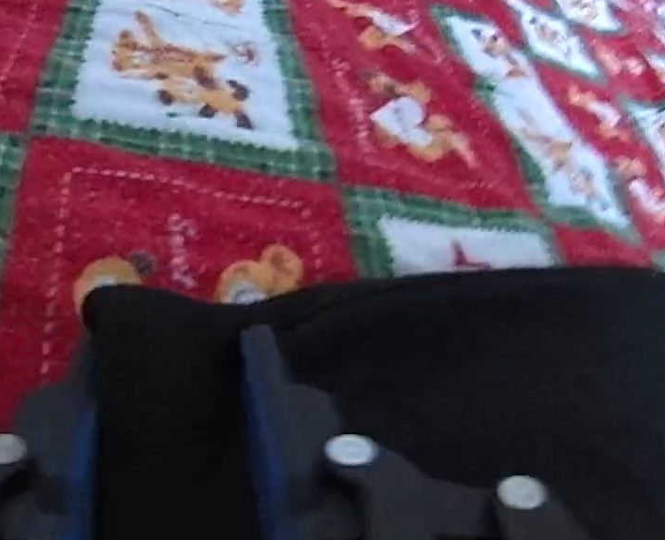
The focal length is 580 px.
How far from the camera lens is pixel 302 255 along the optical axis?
0.159m

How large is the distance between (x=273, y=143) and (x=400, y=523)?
0.136m

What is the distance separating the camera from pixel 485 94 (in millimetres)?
267

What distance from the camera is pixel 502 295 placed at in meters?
0.171

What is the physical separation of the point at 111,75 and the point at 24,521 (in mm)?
147

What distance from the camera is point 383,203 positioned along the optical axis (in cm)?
18.6

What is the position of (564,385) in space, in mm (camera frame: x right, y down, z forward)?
(74, 37, 168)

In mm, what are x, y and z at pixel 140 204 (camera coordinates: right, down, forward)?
(-50, -17, 145)

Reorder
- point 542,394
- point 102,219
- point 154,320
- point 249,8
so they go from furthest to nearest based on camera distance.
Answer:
point 249,8 → point 542,394 → point 102,219 → point 154,320

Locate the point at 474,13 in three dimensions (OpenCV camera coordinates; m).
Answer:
(0.097, -0.154, 0.328)

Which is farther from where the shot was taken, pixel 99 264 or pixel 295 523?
pixel 99 264

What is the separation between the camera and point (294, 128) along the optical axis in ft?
0.623

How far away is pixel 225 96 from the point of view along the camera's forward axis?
0.604 ft

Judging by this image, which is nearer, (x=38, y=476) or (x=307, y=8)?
(x=38, y=476)

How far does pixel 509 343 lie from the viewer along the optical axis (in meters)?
0.166

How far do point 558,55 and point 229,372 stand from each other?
14.29 inches

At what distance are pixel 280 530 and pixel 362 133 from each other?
0.159 m

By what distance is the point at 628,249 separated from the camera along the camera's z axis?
0.256 m

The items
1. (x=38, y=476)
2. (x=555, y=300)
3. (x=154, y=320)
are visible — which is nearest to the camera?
(x=38, y=476)

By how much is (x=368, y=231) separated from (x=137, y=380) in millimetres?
92

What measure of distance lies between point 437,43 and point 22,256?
0.768 ft

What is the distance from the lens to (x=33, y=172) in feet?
0.439

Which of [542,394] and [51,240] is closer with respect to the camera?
[51,240]
